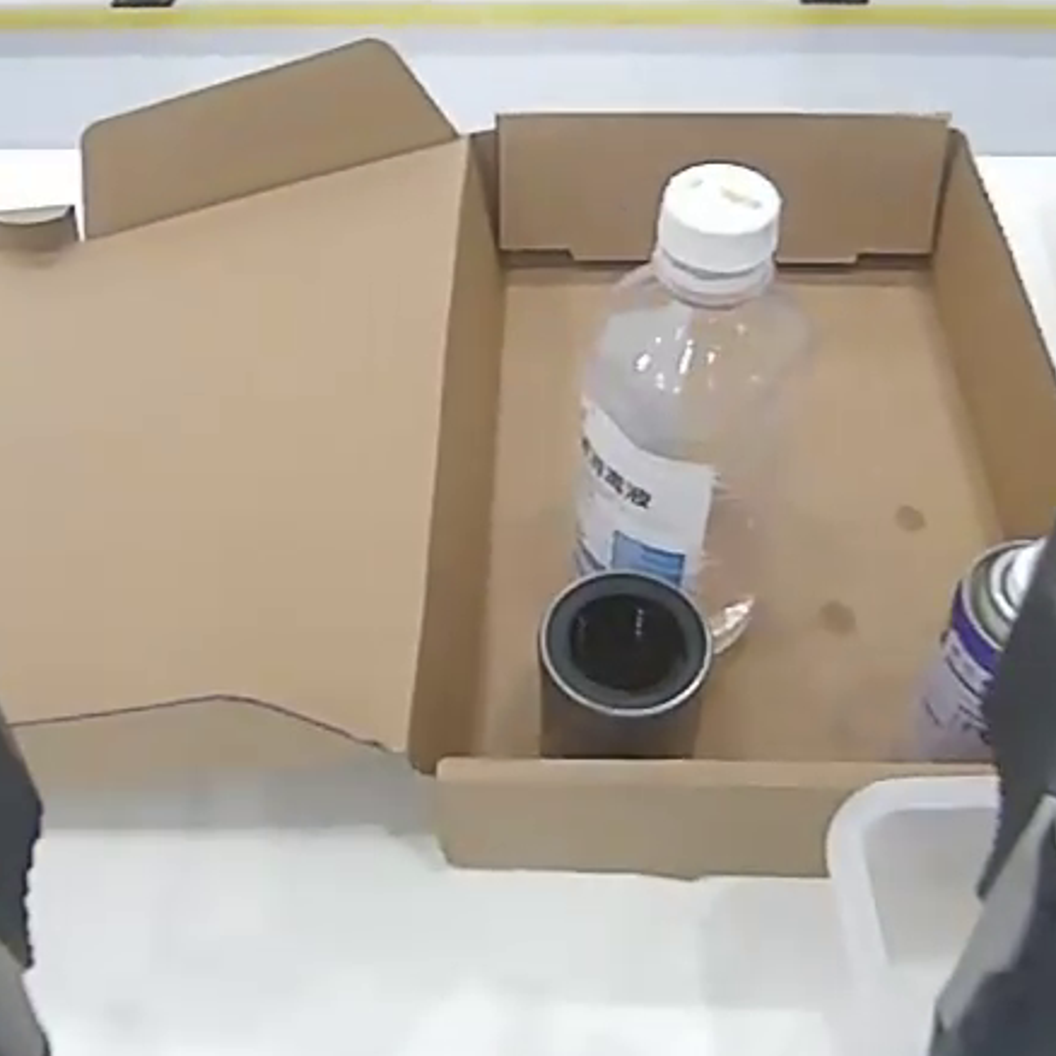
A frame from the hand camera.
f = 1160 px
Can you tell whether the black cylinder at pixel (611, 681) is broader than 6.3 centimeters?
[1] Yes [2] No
2
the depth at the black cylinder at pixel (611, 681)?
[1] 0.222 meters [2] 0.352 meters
2
